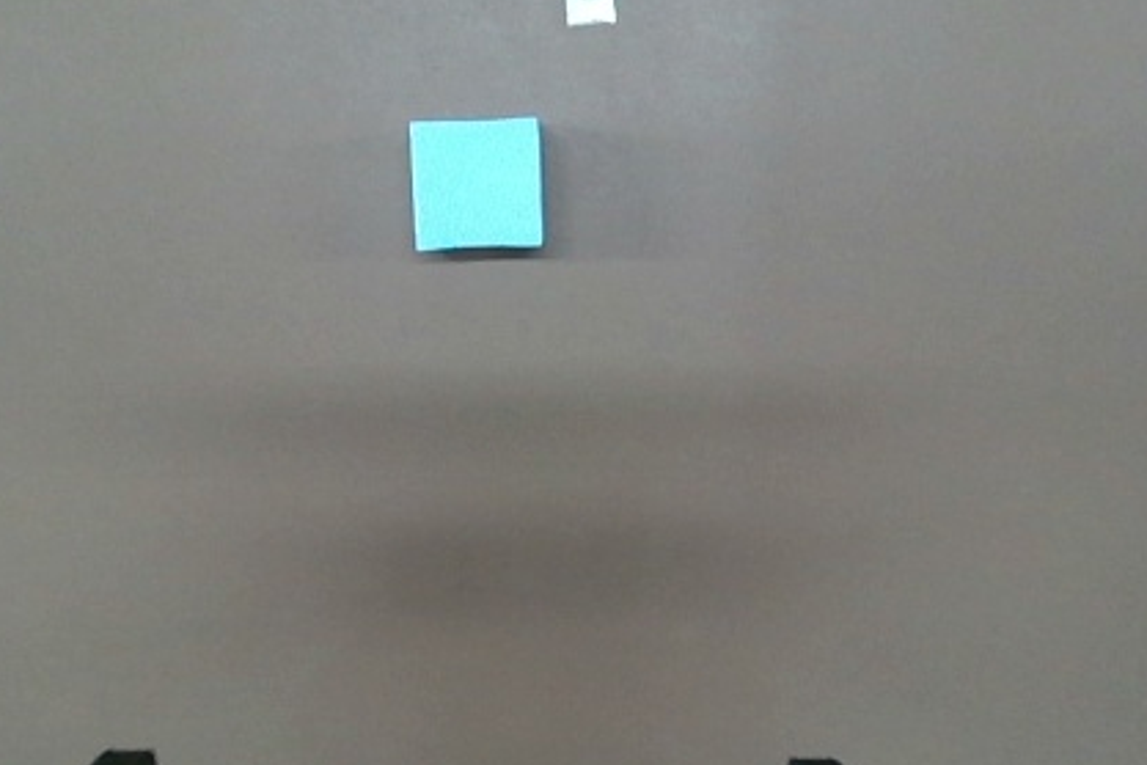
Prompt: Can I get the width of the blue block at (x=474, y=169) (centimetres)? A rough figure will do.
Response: Approximately 6 cm.

